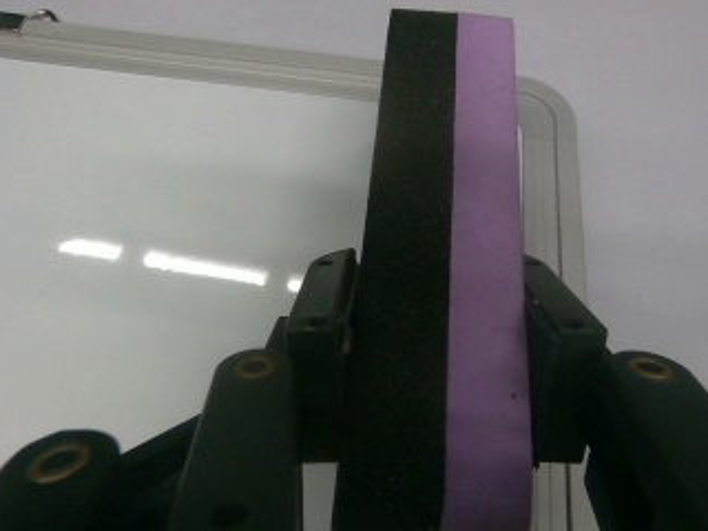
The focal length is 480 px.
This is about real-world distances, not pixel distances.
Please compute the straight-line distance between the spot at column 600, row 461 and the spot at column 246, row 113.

14.0 centimetres

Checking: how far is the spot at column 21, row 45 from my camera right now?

17.0 centimetres

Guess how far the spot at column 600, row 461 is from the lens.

6.6 centimetres

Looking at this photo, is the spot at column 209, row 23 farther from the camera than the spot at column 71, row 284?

Yep

